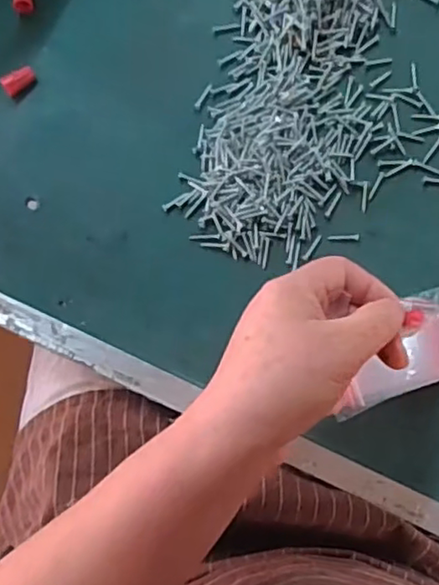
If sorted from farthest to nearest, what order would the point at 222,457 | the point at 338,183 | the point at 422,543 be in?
the point at 338,183 > the point at 422,543 > the point at 222,457

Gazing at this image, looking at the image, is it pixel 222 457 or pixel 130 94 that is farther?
pixel 130 94

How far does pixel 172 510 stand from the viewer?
0.880 ft

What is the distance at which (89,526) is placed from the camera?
274mm

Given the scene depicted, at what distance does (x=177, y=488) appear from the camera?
0.878 feet

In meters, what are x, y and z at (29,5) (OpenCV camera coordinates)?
(-0.129, -0.196, 0.460)

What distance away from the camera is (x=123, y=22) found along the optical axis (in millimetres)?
462

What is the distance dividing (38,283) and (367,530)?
273mm

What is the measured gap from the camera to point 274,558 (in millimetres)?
363

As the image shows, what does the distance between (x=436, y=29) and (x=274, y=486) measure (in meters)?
0.333

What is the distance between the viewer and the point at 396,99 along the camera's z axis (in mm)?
438

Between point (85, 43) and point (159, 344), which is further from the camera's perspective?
point (85, 43)

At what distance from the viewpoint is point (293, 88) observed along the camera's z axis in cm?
43.5

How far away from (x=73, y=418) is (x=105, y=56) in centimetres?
25.3

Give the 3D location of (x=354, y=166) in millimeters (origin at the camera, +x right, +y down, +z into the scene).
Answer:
(92, -85, 429)

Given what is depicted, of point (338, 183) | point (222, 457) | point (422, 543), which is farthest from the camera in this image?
point (338, 183)

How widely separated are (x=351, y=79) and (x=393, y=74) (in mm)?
30

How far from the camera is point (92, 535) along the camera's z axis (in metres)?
0.270

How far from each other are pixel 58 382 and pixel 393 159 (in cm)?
29.0

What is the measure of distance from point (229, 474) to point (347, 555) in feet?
0.491

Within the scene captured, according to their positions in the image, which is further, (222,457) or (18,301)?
(18,301)

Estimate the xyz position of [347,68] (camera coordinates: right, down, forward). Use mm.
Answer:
(89, -154, 442)

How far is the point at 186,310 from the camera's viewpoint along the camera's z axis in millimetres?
421
